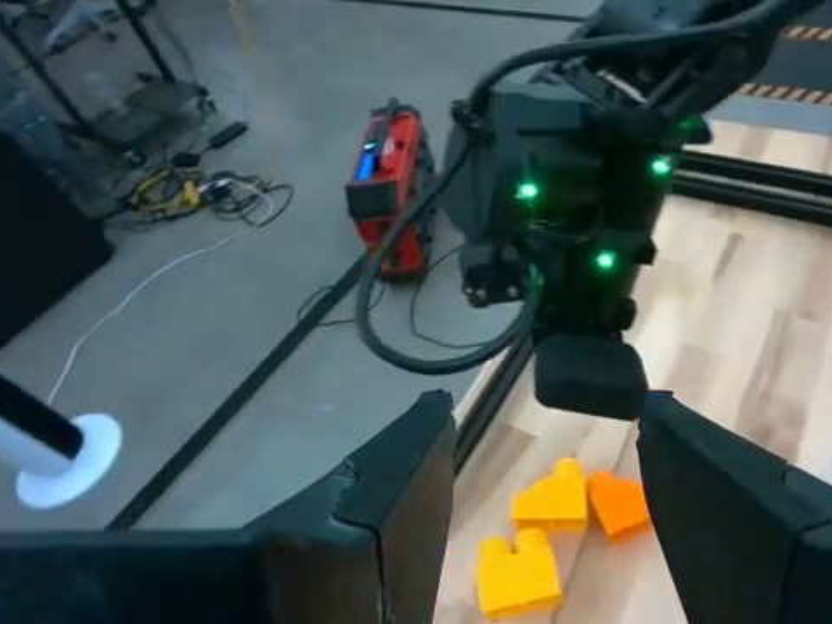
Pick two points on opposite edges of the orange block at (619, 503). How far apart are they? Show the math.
Actual span ~ 5.4 cm
Edges: (607, 472), (632, 533)
Apparent span = sqrt((632 - 607)**2 + (533 - 472)**2) = 66 px
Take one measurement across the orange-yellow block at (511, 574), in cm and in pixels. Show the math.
Actual span ~ 6.2 cm
Edges: (478, 581), (554, 566)
Apparent span = sqrt((554 - 478)**2 + (581 - 566)**2) = 77 px
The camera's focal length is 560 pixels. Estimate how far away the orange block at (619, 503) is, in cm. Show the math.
Distance = focal length * actual span / apparent span = 560 * 5.4 / 66 = 45.8 cm
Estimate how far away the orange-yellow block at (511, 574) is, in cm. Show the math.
Distance = focal length * actual span / apparent span = 560 * 6.2 / 77 = 45.1 cm
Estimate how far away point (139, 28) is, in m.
2.806
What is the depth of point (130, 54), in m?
3.316
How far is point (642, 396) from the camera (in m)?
0.298
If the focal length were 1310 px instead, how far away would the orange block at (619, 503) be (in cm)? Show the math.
Distance = focal length * actual span / apparent span = 1310 * 5.4 / 66 = 107.2 cm
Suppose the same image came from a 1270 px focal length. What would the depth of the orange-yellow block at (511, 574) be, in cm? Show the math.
Distance = focal length * actual span / apparent span = 1270 * 6.2 / 77 = 102.3 cm
